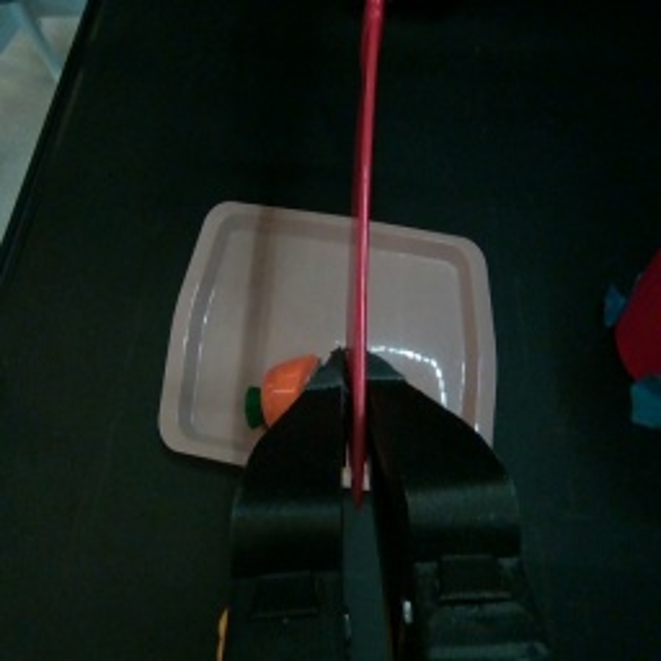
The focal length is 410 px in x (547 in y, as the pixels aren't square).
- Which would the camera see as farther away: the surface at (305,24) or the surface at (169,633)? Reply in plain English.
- Between the surface at (169,633) and the surface at (305,24), the one that lies farther from the camera is the surface at (305,24).
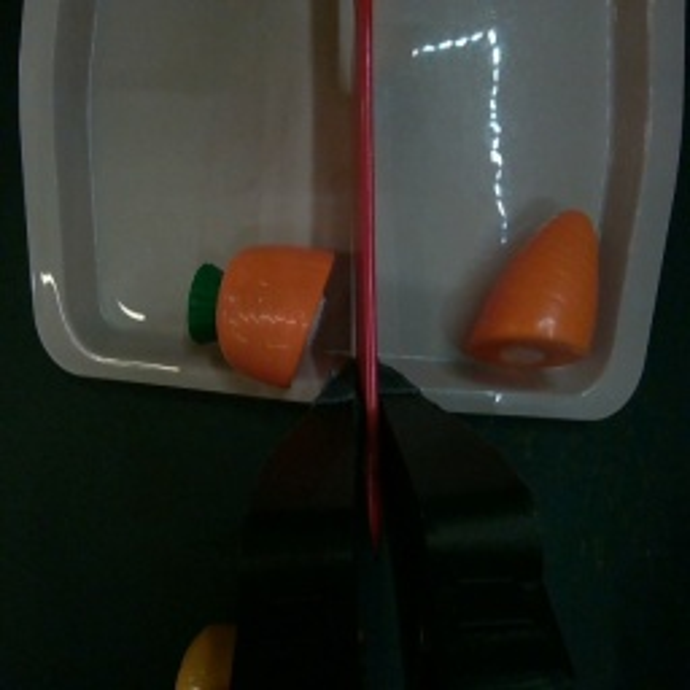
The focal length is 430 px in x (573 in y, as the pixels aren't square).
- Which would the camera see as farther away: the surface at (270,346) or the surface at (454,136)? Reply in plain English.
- Between the surface at (454,136) and the surface at (270,346), the one that lies farther from the camera is the surface at (454,136).
